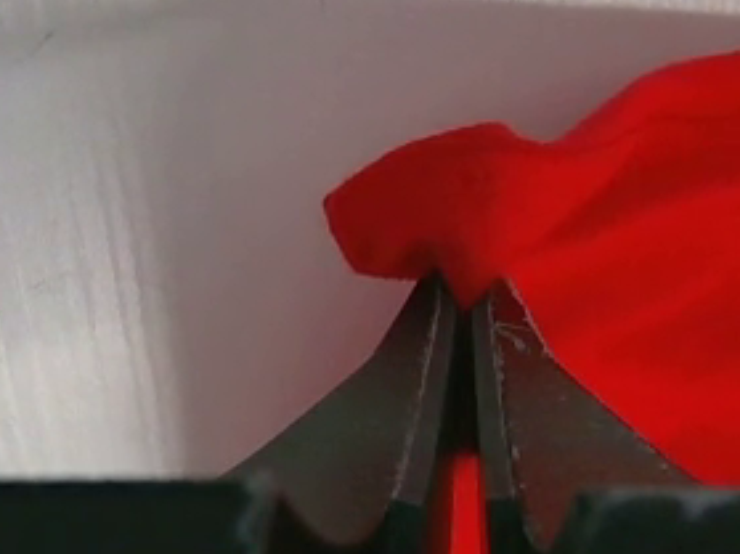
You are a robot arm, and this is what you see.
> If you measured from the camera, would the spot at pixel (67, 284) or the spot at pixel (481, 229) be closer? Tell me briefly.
Going with the spot at pixel (481, 229).
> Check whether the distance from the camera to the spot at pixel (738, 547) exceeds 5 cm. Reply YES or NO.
NO
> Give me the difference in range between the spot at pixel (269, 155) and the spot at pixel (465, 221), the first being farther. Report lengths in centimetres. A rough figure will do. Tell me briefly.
6 cm.
